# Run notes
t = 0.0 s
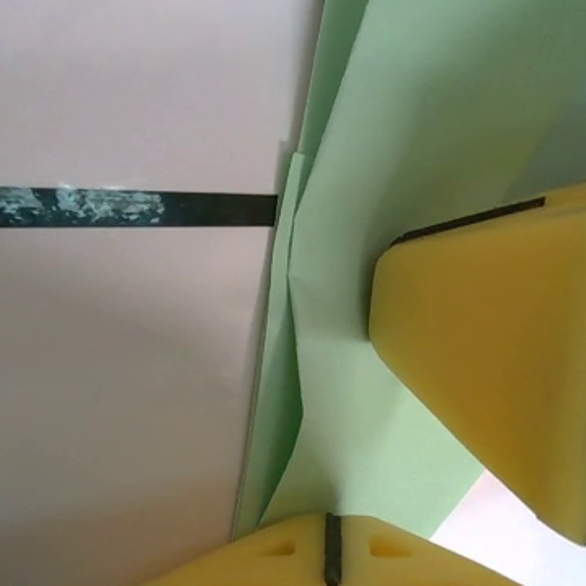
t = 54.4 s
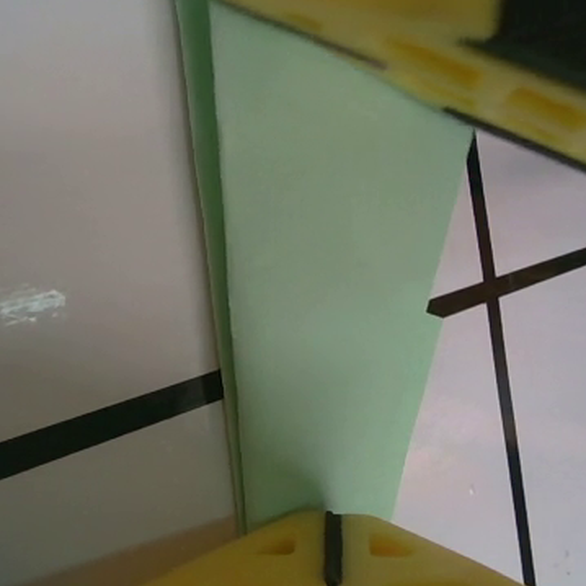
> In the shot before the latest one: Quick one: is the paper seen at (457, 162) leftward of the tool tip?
no
